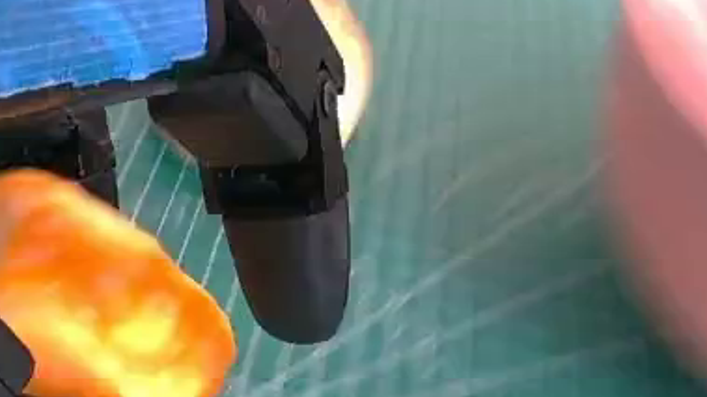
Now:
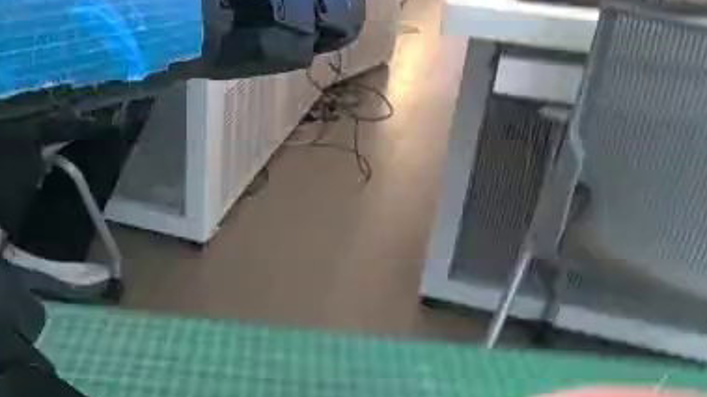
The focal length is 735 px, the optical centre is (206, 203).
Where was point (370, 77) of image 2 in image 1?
out of view
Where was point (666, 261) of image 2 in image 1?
out of view
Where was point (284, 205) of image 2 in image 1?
out of view
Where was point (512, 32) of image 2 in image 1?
out of view
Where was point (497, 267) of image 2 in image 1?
out of view
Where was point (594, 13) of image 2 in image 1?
out of view
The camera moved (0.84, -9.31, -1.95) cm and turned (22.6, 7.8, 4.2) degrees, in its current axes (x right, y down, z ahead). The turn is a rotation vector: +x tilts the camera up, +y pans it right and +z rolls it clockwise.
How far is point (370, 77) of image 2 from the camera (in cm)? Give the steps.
Same point in image 1: out of view, so can't triangulate
Depth by eye ≈ 310.9 cm
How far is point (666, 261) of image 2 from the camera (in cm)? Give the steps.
Same point in image 1: out of view, so can't triangulate
Depth by eye ≈ 103.9 cm
